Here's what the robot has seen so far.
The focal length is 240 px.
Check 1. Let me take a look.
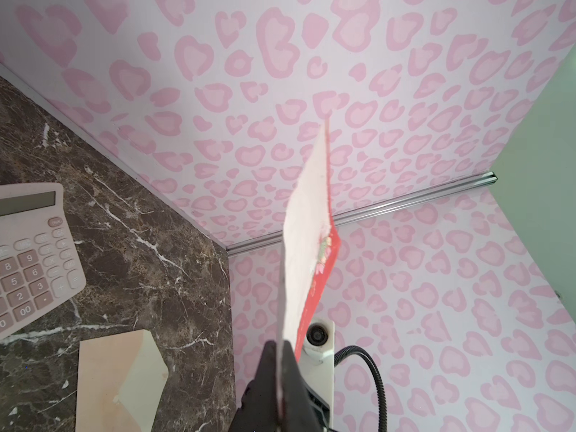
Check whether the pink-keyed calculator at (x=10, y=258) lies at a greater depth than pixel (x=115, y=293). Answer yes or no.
No
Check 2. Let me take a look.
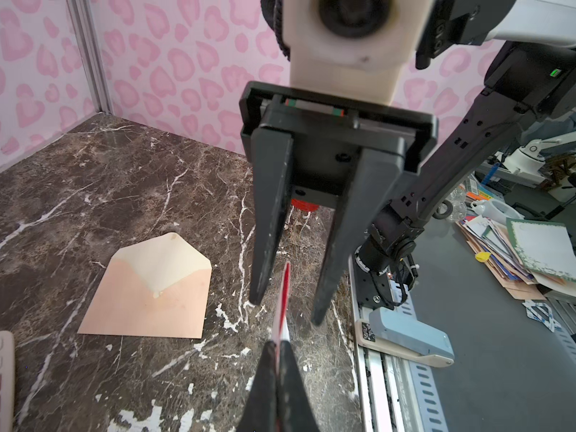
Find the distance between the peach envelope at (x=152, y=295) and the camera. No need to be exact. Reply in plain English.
The peach envelope at (x=152, y=295) lies at roughly 37cm from the camera.
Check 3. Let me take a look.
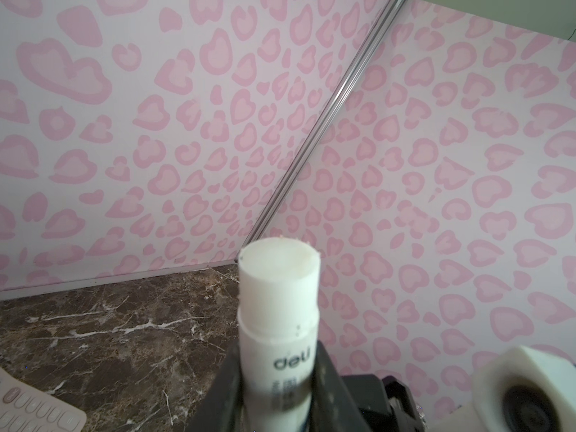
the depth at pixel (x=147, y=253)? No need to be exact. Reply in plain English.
In this image, the depth of pixel (x=147, y=253) is roughly 60cm.
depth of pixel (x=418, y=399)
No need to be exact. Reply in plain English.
The depth of pixel (x=418, y=399) is 65cm.
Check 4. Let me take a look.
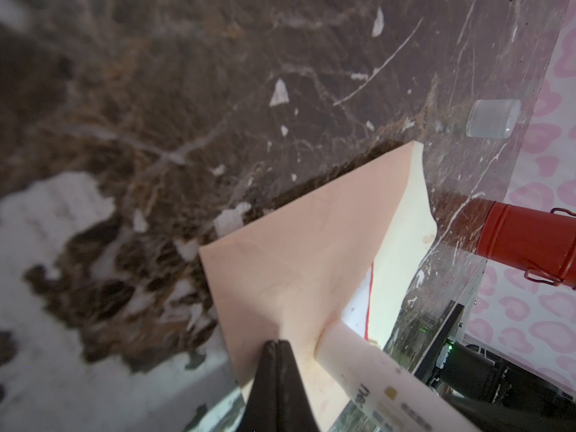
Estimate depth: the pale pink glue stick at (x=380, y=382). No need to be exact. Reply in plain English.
The pale pink glue stick at (x=380, y=382) is at a depth of 10cm.
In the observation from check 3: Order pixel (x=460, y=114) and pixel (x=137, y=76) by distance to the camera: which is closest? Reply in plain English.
Out of pixel (x=460, y=114) and pixel (x=137, y=76), closest to the camera is pixel (x=137, y=76).
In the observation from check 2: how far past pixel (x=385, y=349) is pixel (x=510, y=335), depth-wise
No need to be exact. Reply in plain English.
Seen from the camera, pixel (x=510, y=335) lies further off than pixel (x=385, y=349) by about 11cm.
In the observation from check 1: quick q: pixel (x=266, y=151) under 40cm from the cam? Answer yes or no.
No
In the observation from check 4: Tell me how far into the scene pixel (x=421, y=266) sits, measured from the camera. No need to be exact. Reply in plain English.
From the lens, pixel (x=421, y=266) is about 22cm away.
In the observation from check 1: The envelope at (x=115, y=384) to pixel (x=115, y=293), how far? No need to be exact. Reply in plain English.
The envelope at (x=115, y=384) and pixel (x=115, y=293) sit about 13cm from each other.
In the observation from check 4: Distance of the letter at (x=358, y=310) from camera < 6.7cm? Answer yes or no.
No
